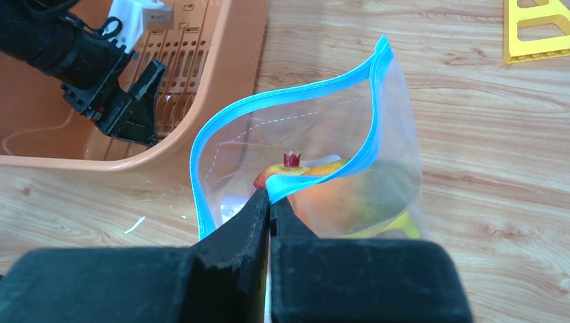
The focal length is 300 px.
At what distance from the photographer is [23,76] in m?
0.375

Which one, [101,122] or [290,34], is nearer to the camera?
[101,122]

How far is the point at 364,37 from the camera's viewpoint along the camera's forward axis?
43.7 cm

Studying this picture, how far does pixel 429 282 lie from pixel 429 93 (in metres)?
0.410

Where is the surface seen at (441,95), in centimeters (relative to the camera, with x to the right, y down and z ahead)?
(20.5, -8.7, 38.3)

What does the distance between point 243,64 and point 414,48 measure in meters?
0.249

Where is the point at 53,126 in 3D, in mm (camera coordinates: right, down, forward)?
(-308, -47, 386)

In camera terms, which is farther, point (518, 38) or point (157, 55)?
point (157, 55)

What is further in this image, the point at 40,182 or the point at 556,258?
the point at 40,182

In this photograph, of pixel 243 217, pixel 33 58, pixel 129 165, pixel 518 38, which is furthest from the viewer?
pixel 518 38

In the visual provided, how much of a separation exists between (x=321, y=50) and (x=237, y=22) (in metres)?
0.181

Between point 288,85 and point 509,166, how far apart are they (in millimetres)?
294

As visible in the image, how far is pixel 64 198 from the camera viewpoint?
1.416 ft

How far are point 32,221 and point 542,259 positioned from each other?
650 mm

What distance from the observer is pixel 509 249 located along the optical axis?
1.017 feet

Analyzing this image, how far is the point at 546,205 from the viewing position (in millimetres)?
318

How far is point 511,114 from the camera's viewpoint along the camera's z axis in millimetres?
359

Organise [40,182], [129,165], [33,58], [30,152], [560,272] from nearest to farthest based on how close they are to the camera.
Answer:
1. [129,165]
2. [33,58]
3. [560,272]
4. [30,152]
5. [40,182]

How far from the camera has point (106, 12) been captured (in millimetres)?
498

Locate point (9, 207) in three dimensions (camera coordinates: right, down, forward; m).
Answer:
(-0.421, 0.070, 0.444)

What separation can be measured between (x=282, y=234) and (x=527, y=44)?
451mm

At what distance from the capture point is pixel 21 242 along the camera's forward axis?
41.9 cm

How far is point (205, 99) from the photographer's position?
243 millimetres
